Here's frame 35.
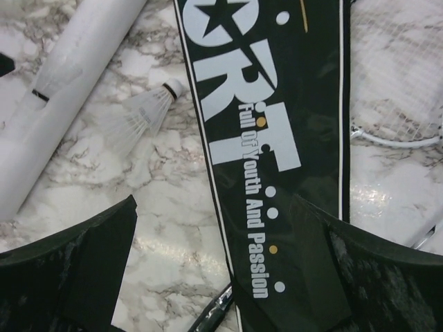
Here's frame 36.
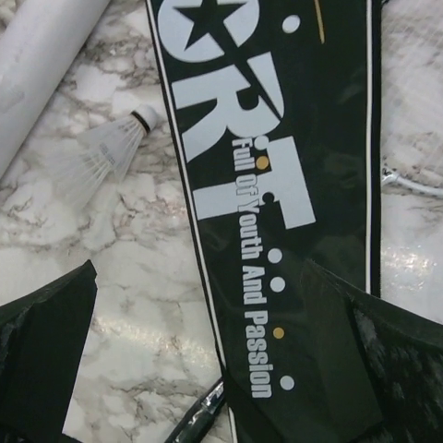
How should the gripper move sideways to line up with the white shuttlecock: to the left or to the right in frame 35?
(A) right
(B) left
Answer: B
